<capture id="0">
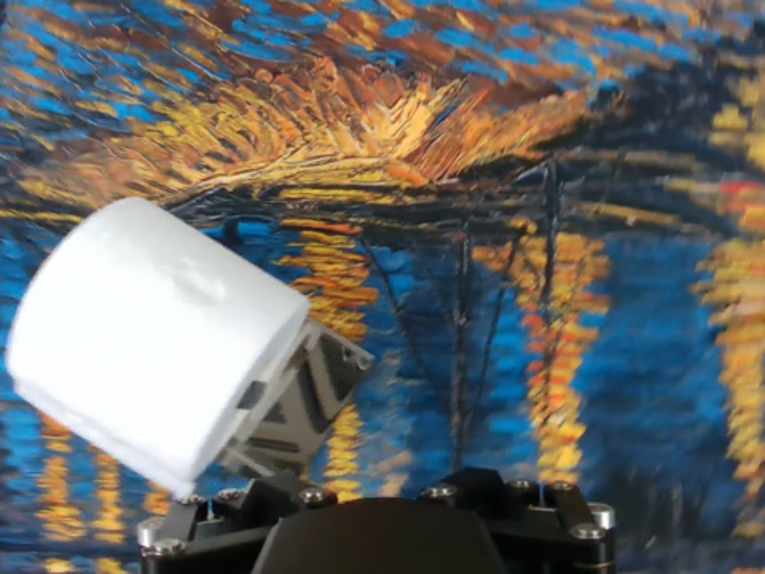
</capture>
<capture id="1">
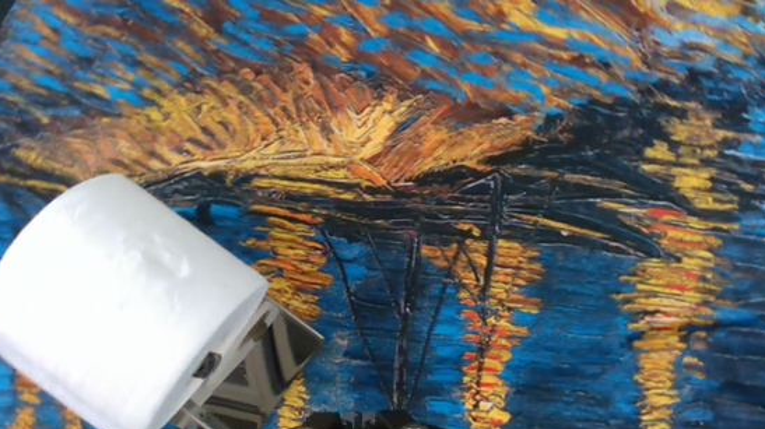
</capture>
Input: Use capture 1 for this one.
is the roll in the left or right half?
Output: Left.
